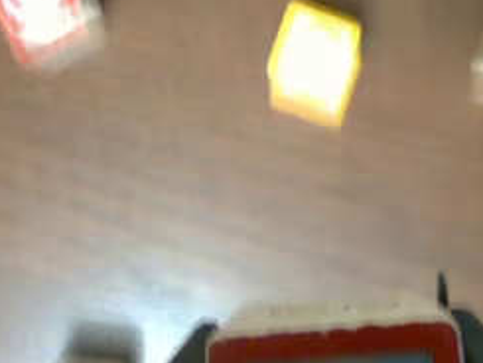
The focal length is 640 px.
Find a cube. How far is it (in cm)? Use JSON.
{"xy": [314, 62], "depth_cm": 24.5}
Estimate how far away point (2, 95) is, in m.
0.273
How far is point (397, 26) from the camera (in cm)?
27.6
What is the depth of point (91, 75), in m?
0.273
